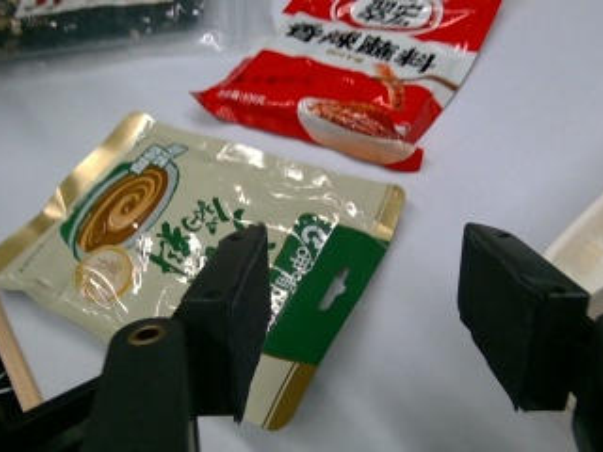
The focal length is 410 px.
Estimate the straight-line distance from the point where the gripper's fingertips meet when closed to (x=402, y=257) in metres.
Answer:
0.09

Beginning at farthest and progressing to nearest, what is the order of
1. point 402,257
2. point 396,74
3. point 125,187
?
point 396,74 → point 125,187 → point 402,257

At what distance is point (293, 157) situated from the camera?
0.799 feet

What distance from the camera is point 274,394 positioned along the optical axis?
0.505 ft

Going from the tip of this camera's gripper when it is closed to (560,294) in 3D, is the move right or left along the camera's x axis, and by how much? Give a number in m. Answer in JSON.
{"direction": "right", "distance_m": 0.025}

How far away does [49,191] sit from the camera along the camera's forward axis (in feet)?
0.83

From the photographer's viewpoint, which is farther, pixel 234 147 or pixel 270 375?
pixel 234 147

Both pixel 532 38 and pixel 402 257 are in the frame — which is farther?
pixel 532 38

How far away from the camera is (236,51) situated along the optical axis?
309 millimetres

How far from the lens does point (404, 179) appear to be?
222 mm

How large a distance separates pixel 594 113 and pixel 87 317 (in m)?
0.30

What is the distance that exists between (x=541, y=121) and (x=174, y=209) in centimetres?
21.8

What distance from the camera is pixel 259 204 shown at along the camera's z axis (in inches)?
8.81

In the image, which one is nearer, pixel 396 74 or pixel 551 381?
pixel 551 381

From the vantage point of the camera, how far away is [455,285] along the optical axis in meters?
0.18

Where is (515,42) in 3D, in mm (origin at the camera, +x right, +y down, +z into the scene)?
(151, -130, 278)

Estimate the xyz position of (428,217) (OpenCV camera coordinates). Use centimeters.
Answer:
(6.6, -0.4, 20.6)

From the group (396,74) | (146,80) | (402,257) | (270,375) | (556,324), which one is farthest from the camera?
(146,80)

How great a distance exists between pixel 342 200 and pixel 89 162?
0.15 metres

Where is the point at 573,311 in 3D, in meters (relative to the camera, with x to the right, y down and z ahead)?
(0.045, 0.014, 0.064)

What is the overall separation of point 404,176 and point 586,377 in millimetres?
170

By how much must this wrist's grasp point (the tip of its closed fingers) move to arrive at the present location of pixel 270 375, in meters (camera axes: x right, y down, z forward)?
(-0.029, 0.052, 0.051)

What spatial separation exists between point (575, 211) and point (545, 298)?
0.544 feet

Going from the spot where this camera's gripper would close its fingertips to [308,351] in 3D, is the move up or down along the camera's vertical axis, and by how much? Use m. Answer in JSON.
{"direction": "down", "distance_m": 0.045}

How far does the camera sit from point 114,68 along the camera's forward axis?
1.036 feet

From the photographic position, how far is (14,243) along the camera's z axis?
224 mm

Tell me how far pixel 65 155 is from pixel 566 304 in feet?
0.94
